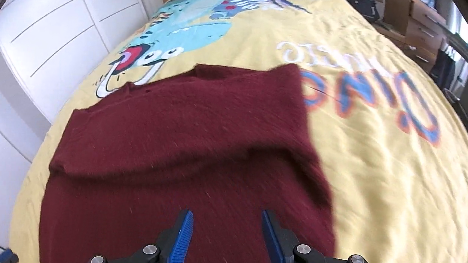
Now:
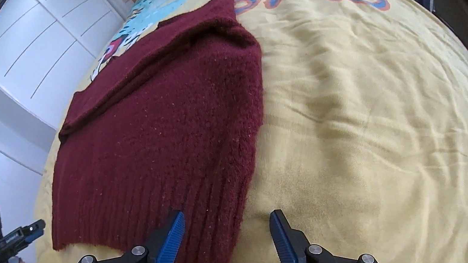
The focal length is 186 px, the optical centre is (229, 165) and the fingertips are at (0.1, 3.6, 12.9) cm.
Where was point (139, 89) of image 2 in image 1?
[169, 189]
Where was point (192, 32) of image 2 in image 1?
[258, 145]
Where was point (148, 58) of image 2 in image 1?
[187, 154]
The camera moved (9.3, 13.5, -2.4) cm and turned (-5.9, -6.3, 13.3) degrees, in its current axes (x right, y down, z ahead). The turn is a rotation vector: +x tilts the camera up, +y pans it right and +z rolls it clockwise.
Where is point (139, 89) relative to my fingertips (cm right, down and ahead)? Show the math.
Match in image 1: (169, 189)
Lens distortion: too large to triangulate
Depth ~ 23.4 cm
Right of the camera ~ -13.1 cm
Down from the camera ~ -11.1 cm
From the fingertips = (right, down, depth) - fingertips = (-13.1, -11.1, 23.4) - (0.1, 3.6, 12.9) = (-13.2, -14.7, 10.5) cm
Is that point where the fingertips would close? no
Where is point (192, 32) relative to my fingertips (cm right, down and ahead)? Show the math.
Match in image 1: (258, 145)
Lens distortion: too large to triangulate
Depth ~ 20.3 cm
Right of the camera ~ -5.0 cm
Down from the camera ~ -18.2 cm
From the fingertips = (right, down, depth) - fingertips = (-5.0, -18.2, 20.3) - (0.1, 3.6, 12.9) = (-5.1, -21.8, 7.4) cm
Is that point where the fingertips would close? no
